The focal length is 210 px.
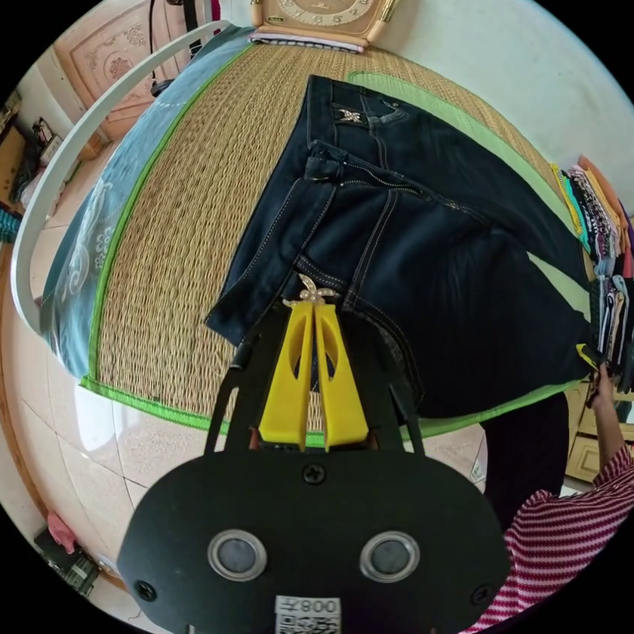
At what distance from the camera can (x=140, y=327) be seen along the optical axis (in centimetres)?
19.6

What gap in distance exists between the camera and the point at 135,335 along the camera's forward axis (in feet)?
0.636

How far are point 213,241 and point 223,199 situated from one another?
59mm

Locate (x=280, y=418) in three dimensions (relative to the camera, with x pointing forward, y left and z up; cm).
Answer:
(6.6, 1.2, -3.4)

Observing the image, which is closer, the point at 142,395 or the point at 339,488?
the point at 339,488

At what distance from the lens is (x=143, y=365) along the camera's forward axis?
192 mm

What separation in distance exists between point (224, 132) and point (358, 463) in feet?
1.337

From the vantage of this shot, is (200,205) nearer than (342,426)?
No

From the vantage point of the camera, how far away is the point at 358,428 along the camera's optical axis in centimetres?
6.4

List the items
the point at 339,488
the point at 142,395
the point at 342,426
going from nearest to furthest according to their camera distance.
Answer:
the point at 339,488 < the point at 342,426 < the point at 142,395

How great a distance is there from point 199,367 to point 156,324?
0.237ft

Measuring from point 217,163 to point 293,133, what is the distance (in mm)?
121

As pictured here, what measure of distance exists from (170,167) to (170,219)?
0.322 feet

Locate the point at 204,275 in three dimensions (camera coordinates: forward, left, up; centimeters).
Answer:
(21.6, 12.6, 4.7)

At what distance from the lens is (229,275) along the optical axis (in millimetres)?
213

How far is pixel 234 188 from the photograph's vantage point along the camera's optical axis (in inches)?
9.15

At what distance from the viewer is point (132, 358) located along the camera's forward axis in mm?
190

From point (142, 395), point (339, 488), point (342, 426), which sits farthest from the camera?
point (142, 395)

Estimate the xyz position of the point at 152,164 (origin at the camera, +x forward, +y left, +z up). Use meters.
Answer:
(0.212, 0.251, 0.230)

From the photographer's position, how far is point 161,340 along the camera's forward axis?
0.653ft

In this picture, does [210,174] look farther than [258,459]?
Yes

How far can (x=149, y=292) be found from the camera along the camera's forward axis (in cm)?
20.2

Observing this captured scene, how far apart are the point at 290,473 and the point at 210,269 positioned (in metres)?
0.226
